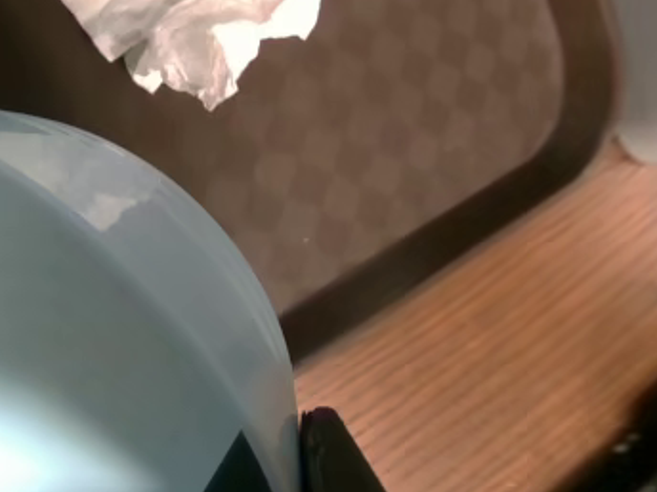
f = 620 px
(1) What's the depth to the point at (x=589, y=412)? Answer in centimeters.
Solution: About 27.0 cm.
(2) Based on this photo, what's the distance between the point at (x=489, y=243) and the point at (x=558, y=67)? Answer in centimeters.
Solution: About 8.1 cm.
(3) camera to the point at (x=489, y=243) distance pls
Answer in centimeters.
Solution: About 21.3 cm.
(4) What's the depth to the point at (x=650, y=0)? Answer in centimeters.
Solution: About 22.1 cm.
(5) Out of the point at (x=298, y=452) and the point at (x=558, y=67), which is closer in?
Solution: The point at (x=298, y=452).
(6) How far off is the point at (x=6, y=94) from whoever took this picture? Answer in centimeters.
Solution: About 15.3 cm.
